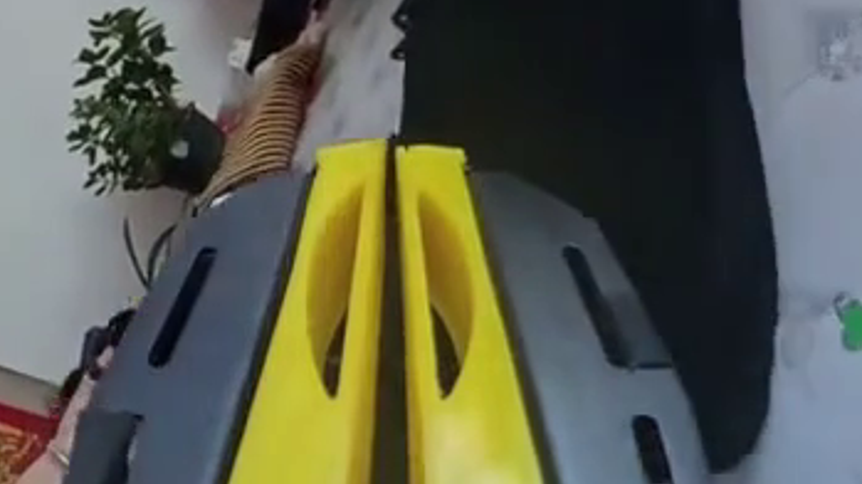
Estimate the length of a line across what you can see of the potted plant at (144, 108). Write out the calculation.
Actual span: about 42.0 cm
Edges: (143, 187), (147, 14)
Span in the image = sqrt((147 - 143)^2 + (187 - 14)^2) = 173 px
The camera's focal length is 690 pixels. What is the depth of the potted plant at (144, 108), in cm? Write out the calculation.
Distance = focal length * actual span / span in the image = 690 * 42.0 / 173 = 167.5 cm
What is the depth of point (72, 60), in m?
1.982
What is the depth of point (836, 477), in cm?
23.9
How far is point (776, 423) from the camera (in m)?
0.278
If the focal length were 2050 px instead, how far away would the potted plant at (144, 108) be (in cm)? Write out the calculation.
Distance = focal length * actual span / span in the image = 2050 * 42.0 / 173 = 497.7 cm
